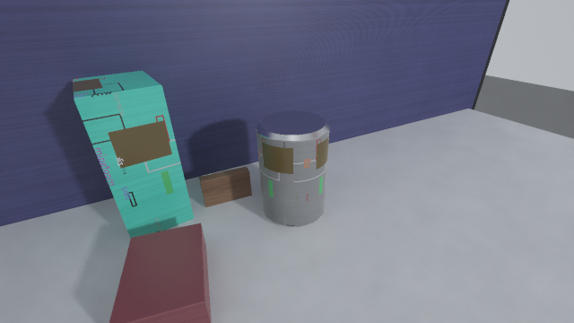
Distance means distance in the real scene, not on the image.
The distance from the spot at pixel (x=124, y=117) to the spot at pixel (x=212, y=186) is 12 cm.
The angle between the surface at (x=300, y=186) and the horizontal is 90 deg.
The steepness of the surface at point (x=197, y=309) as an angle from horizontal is 90 deg.
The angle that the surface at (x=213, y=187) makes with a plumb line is 0 deg.
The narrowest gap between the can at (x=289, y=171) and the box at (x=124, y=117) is 8 cm.
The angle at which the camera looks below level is 29 deg.
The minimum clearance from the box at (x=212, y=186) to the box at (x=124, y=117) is 2 cm.
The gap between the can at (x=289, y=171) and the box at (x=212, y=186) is 2 cm.
